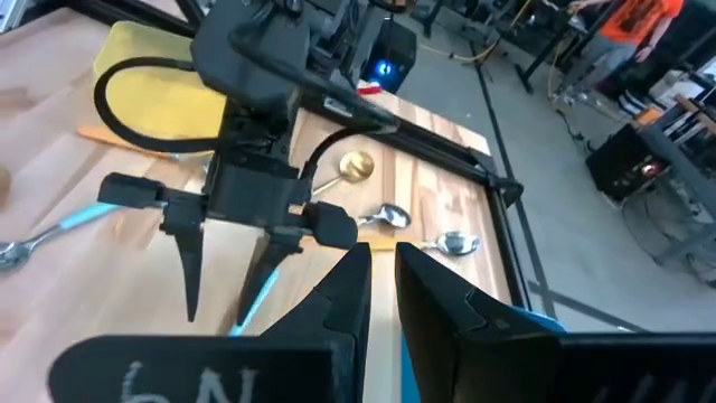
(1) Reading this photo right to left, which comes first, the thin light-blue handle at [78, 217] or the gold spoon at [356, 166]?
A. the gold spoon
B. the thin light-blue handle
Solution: A.
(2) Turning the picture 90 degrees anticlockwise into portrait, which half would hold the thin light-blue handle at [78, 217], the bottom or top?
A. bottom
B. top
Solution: A.
